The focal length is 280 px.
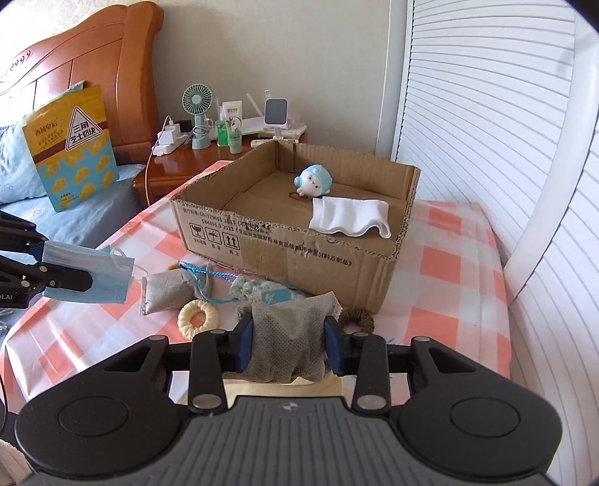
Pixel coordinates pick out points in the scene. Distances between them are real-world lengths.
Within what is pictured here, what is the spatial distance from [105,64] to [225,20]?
1.434 ft

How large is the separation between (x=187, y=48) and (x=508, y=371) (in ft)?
3.816

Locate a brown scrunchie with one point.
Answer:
[359, 318]

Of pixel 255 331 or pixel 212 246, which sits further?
pixel 212 246

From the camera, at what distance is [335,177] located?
449 millimetres

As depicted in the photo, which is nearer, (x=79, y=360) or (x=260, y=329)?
(x=260, y=329)

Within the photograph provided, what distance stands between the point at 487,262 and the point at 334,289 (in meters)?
0.238

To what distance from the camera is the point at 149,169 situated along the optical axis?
695 mm

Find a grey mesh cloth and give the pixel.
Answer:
[286, 336]

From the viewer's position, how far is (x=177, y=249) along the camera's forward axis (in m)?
0.347

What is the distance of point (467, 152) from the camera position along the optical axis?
1.530 ft

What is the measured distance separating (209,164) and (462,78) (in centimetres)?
66.1

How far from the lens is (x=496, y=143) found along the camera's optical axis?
1.193ft

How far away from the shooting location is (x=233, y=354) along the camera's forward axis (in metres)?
0.095

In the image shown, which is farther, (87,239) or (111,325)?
(87,239)

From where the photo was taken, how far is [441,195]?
60.5 centimetres

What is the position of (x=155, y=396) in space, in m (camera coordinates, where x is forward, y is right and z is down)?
(0.058, -0.034, 0.035)

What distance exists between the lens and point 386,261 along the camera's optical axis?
0.213m

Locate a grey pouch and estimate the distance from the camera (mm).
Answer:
(166, 289), 266 mm

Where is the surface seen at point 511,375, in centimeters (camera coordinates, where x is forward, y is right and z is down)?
(27.1, 30.7, 16.8)
